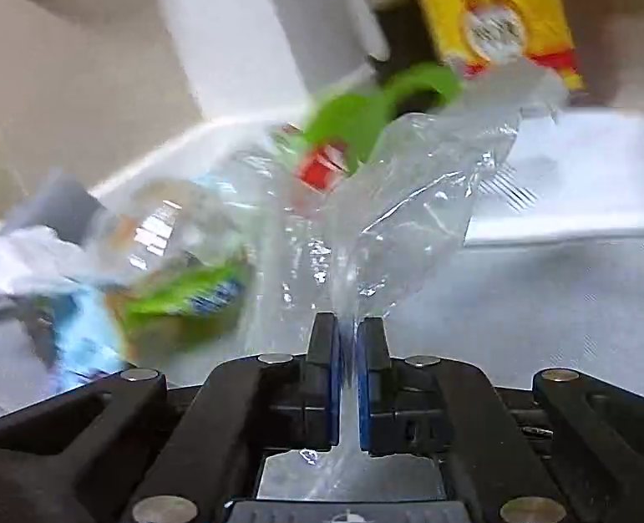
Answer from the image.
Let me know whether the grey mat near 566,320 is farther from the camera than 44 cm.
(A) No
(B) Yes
(A)

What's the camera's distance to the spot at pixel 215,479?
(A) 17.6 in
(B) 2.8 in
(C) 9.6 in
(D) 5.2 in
(B)

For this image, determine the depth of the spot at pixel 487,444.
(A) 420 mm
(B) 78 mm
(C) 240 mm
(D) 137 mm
(B)

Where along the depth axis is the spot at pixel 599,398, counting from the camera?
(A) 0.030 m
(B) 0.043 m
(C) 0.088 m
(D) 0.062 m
(C)

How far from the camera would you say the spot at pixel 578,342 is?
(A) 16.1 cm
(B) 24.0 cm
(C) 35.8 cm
(B)

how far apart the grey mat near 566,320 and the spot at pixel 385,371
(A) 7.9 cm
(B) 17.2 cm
(B)

